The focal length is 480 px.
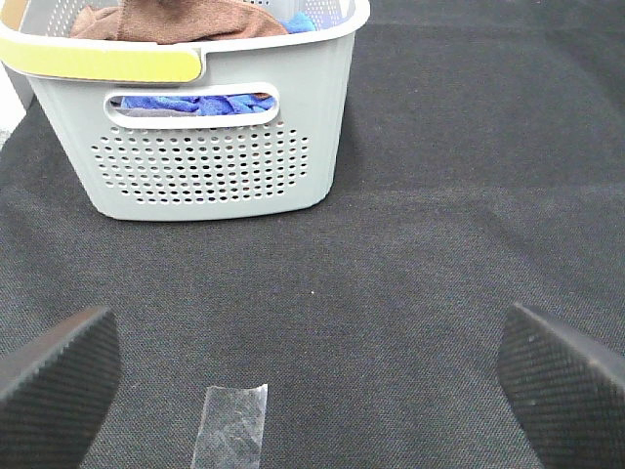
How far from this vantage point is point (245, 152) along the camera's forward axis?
393mm

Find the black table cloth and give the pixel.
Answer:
(332, 391)

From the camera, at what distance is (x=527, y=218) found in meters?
0.478

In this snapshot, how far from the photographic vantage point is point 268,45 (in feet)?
1.019

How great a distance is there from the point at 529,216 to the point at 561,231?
1.20 inches

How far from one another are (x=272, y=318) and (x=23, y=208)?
26.9cm

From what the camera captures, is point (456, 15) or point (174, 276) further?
point (456, 15)

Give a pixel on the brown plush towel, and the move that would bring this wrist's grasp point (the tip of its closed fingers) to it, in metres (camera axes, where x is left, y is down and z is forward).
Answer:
(181, 20), offset (0.129, -0.225, 0.366)

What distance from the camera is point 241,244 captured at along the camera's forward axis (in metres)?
0.448

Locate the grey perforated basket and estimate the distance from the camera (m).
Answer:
(210, 166), 0.401 m

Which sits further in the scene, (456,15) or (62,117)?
(456,15)

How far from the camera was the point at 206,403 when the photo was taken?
353mm

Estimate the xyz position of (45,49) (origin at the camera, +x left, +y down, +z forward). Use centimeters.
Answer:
(16.4, -10.1, 30.0)

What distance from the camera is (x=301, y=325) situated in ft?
1.297

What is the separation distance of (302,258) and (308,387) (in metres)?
0.118

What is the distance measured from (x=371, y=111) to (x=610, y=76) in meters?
0.333

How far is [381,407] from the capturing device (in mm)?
353

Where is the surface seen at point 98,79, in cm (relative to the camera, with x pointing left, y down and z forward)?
(13.7, -8.6, 31.4)

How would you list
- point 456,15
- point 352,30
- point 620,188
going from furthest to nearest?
point 456,15 > point 620,188 > point 352,30

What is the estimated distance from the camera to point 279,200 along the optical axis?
1.488 ft
